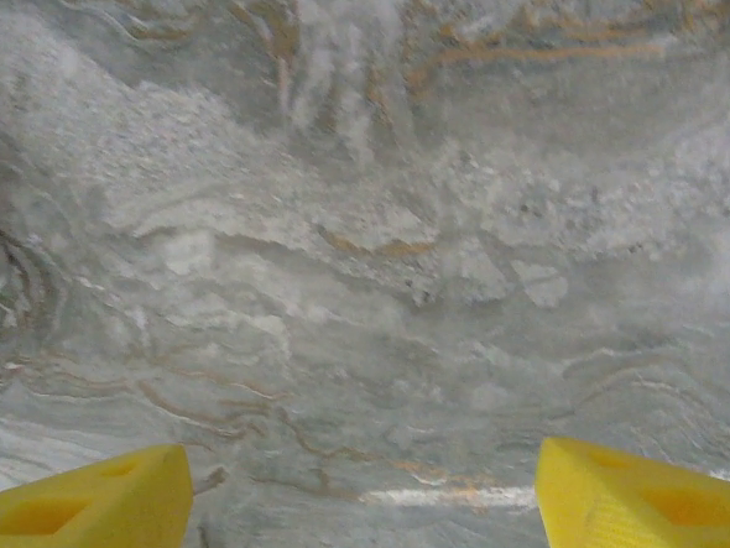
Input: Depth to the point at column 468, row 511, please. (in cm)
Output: ~15.3cm
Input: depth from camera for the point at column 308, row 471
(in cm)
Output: ~17.3cm
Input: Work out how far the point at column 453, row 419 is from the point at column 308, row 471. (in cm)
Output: ~5.8cm
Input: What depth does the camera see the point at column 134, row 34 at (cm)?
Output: ~17.8cm
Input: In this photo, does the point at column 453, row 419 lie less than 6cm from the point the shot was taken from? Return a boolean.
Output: false
